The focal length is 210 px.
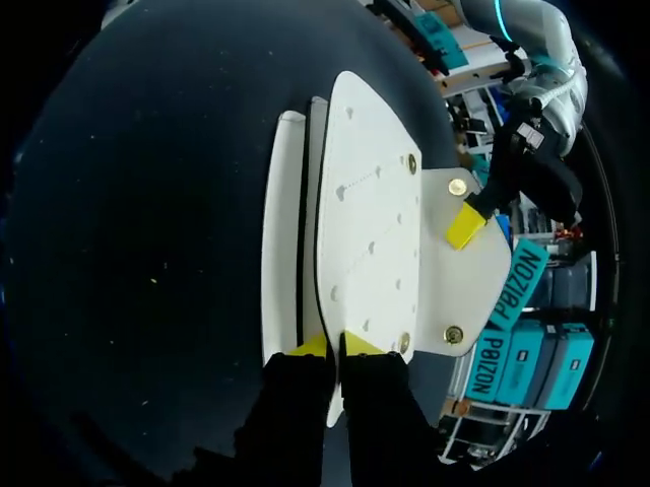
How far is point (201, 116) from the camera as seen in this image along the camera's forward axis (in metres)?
0.093

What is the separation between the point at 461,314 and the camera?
0.175 metres

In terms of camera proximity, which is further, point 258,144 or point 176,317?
point 258,144

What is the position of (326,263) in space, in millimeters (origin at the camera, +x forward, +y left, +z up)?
(98, 5, -5)

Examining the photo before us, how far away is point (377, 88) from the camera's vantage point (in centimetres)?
22.3

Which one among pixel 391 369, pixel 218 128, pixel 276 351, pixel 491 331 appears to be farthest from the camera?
pixel 491 331

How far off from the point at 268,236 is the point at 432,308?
0.163 meters

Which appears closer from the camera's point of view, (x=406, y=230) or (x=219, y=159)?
(x=219, y=159)

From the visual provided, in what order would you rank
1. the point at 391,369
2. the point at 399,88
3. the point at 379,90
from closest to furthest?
the point at 391,369, the point at 379,90, the point at 399,88

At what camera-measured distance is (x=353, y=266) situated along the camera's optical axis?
0.116 meters

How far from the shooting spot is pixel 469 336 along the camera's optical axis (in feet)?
0.553

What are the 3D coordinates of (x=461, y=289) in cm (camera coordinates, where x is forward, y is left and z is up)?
(17.7, -11.7, -3.5)

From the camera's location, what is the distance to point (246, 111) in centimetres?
11.4

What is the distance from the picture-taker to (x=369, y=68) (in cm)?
21.6

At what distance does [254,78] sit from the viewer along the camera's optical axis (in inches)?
4.49

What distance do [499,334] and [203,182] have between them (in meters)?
0.982

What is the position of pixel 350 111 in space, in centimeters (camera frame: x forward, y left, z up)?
(10.4, -0.8, 8.1)

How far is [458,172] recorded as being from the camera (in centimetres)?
18.7

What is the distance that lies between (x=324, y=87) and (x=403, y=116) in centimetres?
15.9

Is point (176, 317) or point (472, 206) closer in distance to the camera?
point (176, 317)

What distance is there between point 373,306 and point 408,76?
45.3cm

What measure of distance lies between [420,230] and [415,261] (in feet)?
0.109

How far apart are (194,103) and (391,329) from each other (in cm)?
21.1
